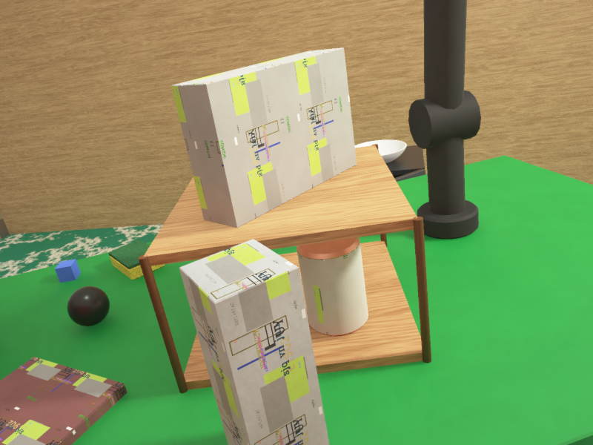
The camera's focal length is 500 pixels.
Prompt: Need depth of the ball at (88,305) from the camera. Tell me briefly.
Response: It's roughly 693 mm from the lens.

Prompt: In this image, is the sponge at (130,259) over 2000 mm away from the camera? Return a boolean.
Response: False

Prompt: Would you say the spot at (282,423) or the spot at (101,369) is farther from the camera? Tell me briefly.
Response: It's the spot at (101,369).

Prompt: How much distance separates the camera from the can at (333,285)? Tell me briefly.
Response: 561 mm, roughly.

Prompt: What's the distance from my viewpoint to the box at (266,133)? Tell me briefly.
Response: Estimated at 537 mm.

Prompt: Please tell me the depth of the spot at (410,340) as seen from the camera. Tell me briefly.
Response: 565 mm from the camera.

